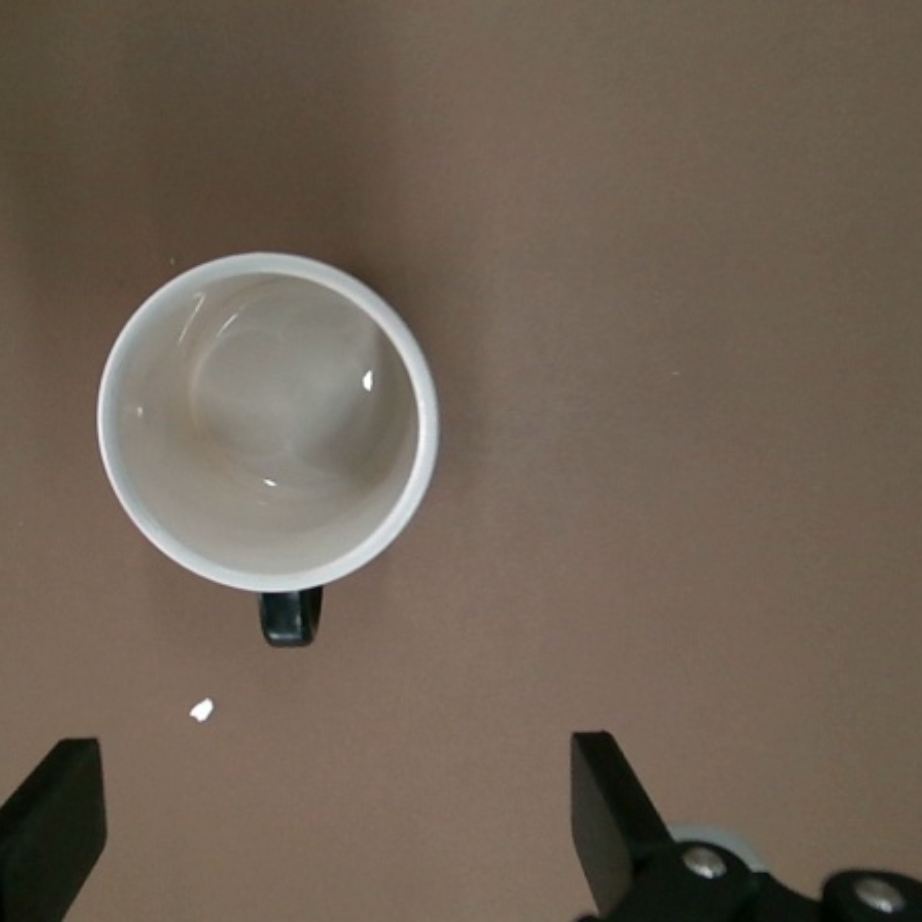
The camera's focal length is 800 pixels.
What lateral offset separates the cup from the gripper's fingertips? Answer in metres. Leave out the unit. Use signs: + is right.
-0.034

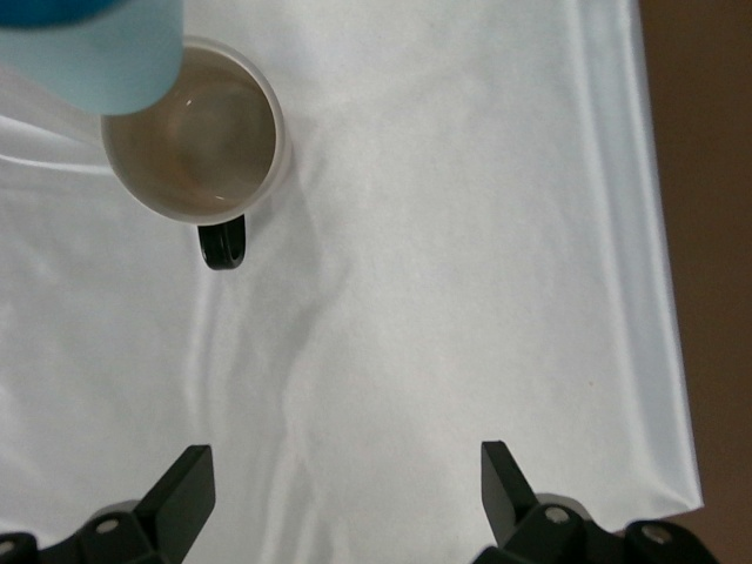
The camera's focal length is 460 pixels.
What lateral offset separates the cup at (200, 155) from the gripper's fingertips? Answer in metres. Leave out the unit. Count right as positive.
-0.111

